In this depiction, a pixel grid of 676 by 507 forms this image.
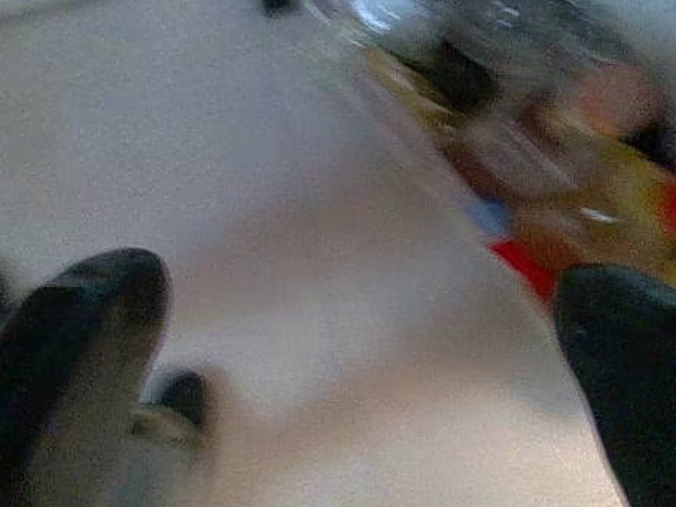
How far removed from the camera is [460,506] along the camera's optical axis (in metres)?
0.630

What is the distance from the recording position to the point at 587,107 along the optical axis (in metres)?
0.341

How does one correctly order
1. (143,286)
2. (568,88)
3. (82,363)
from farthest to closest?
(568,88), (143,286), (82,363)

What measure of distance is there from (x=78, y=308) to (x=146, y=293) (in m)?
0.018

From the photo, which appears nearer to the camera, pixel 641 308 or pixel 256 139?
pixel 641 308

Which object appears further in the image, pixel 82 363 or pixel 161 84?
pixel 161 84

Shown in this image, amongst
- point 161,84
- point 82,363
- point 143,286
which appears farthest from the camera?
point 161,84

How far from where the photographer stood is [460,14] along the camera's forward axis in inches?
15.58

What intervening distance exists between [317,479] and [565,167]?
0.412 m

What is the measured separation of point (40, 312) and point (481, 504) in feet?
2.095

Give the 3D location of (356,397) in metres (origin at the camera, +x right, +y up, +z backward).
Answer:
(0.019, -0.149, -0.631)

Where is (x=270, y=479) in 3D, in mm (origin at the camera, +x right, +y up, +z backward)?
(-69, -230, -623)

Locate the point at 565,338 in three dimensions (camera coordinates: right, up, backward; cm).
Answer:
(3.7, -1.4, -10.0)

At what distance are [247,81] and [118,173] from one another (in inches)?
6.58

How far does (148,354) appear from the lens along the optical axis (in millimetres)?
96

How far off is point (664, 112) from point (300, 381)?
16.77 inches

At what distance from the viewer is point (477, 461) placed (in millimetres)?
632

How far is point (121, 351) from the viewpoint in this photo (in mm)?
81

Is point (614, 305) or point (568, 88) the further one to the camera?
point (568, 88)

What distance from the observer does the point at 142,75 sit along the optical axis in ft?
2.027

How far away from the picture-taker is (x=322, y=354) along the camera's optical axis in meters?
0.632

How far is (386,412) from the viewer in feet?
2.074

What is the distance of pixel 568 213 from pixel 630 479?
0.320 metres
